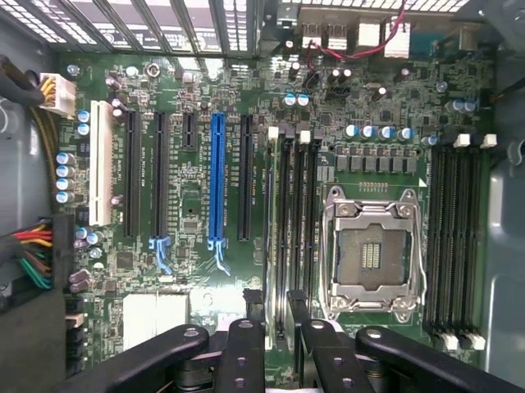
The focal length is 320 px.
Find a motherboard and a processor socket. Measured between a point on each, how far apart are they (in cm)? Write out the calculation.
Motherboard: at (325, 178), depth ~ 24.1 cm
Processor socket: at (371, 258), depth ~ 24.3 cm
Difference in the image plane ~ 7.0 cm
Depth difference = 24.3 - 24.1 = 0.2 cm
Distance = sqrt(difference in the image plane**2 + depth difference**2) = sqrt(7.0**2 + 0.2**2) = 7.0 cm
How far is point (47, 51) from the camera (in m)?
0.223
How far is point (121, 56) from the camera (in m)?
0.232
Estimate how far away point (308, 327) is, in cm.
10.6
